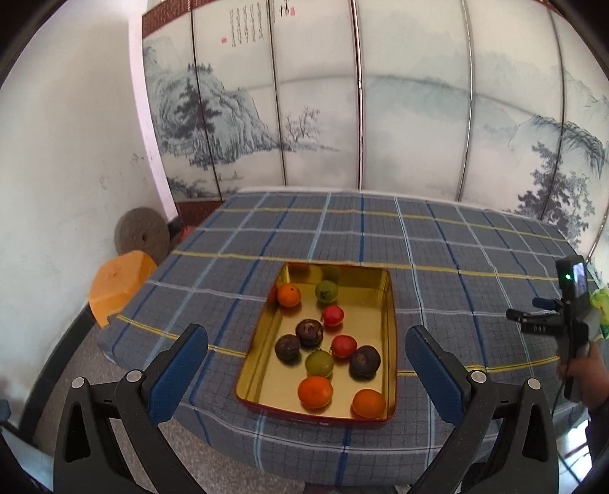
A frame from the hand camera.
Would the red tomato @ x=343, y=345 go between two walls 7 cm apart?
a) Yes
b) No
a
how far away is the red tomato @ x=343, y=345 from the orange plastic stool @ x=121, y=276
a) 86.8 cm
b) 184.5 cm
a
